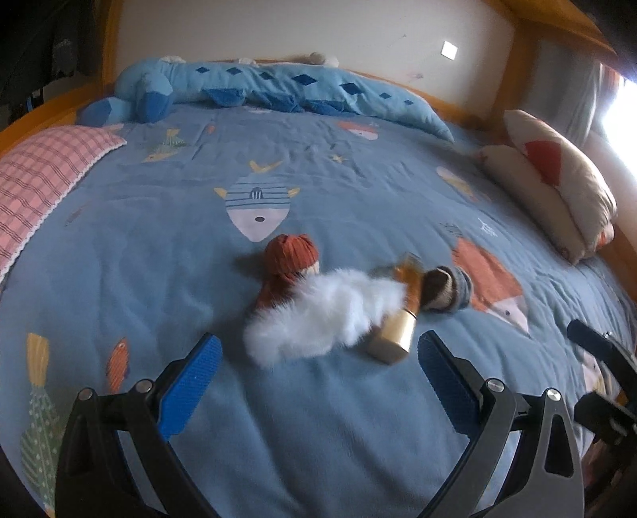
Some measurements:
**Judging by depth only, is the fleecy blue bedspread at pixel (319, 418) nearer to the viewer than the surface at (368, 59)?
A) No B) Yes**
B)

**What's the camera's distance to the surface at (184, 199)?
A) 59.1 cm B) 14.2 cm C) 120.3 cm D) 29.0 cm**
D)

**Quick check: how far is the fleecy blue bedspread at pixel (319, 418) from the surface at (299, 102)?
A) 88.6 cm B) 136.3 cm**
A)

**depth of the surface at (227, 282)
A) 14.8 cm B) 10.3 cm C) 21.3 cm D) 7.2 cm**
C)

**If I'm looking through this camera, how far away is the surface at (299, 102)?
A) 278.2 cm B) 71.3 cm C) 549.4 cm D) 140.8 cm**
B)

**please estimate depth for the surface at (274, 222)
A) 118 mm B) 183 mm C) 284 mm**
C)

